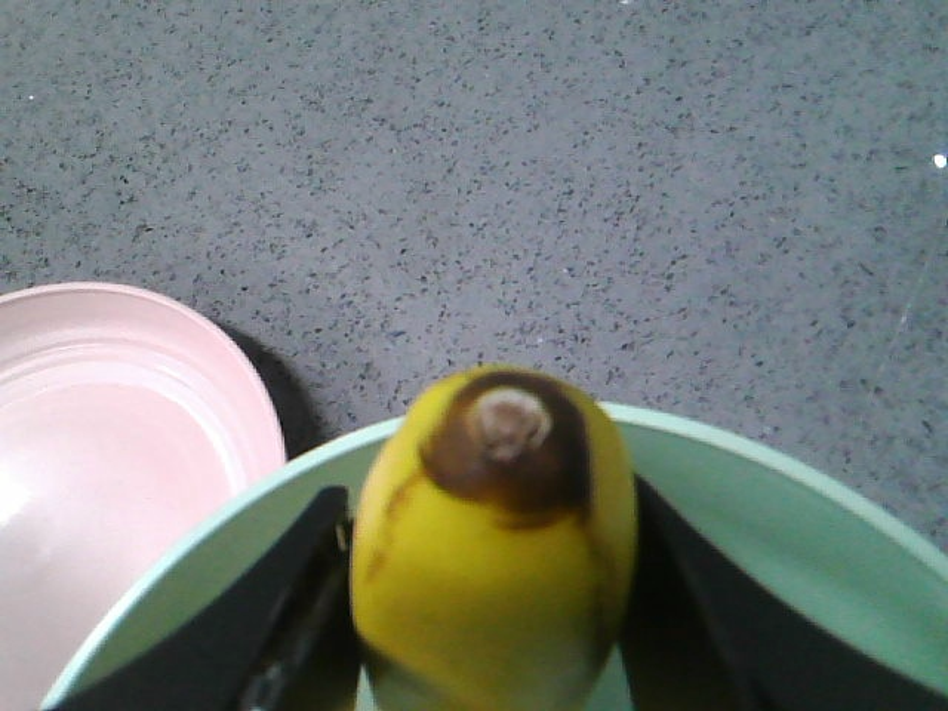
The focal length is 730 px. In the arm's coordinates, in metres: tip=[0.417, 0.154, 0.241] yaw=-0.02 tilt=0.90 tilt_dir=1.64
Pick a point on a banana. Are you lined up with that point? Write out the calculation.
Banana: pixel (495, 536)
Spot straight below the gripper: (488, 538)
Gap right in the image ~ 0.005 m
Gap up in the image ~ -0.011 m
Image right, in the arm's axes = (cos(yaw), sin(yaw)) = (cos(-0.02), sin(-0.02)) = (1.000, -0.020)
Image up, in the arm's axes = (-sin(yaw), cos(yaw)) = (0.020, 1.000)
Move = gap right * image right + gap up * image up = 0.005 * (1.000, -0.020) + (-0.011) * (0.020, 1.000) = (0.005, -0.011) m
Target = tip + move = (0.417, 0.154) + (0.005, -0.011) = (0.422, 0.143) m
Length of the move = sqrt(0.005**2 + (-0.011)**2) = 0.012 m
Lined up (within 0.02 m)? 0.012 < 0.02, so yes
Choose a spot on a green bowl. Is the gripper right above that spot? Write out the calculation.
Green bowl: pixel (805, 536)
Spot straight below the gripper: (488, 538)
Gap right in the image ~ 0.059 m
Gap up in the image ~ 0.008 m
Image right, in the arm's axes = (cos(yaw), sin(yaw)) = (cos(-0.02), sin(-0.02)) = (1.000, -0.020)
Image up, in the arm's axes = (-sin(yaw), cos(yaw)) = (0.020, 1.000)
Move = gap right * image right + gap up * image up = 0.059 * (1.000, -0.020) + 0.008 * (0.020, 1.000) = (0.059, 0.007) m
Target = tip + move = (0.417, 0.154) + (0.059, 0.007) = (0.476, 0.161) m
Length of the move = sqrt(0.059**2 + 0.007**2) = 0.059 m
Lined up (within 0.02 m)? 0.059 >= 0.02, so no
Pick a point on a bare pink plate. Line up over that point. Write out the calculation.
Bare pink plate: pixel (139, 418)
Spot straight below the gripper: (488, 538)
Gap right in the image ~ -0.141 m
Gap up in the image ~ 0.083 m
Image right, in the arm's axes = (cos(yaw), sin(yaw)) = (cos(-0.02), sin(-0.02)) = (1.000, -0.020)
Image up, in the arm's axes = (-sin(yaw), cos(yaw)) = (0.020, 1.000)
Move = gap right * image right + gap up * image up = -0.141 * (1.000, -0.020) + 0.083 * (0.020, 1.000) = (-0.139, 0.086) m
Target = tip + move = (0.417, 0.154) + (-0.139, 0.086) = (0.278, 0.240) m
Length of the move = sqrt((-0.139)**2 + 0.086**2) = 0.163 m
Lined up already (within 0.02 m)? 0.163 >= 0.02, so no
